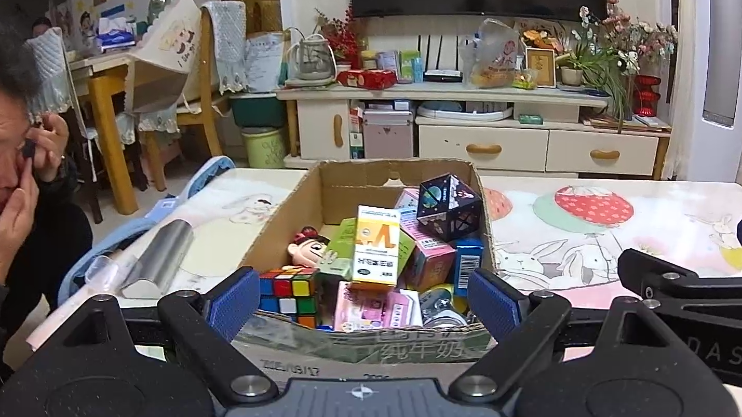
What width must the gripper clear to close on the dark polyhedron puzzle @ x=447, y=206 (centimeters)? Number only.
6.4

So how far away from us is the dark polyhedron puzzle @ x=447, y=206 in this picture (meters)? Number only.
0.352

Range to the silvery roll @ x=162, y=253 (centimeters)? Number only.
42.1

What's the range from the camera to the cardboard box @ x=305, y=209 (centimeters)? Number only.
45.1

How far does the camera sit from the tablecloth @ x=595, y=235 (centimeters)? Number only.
46.5

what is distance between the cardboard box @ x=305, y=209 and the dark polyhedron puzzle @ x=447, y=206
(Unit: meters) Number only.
0.178

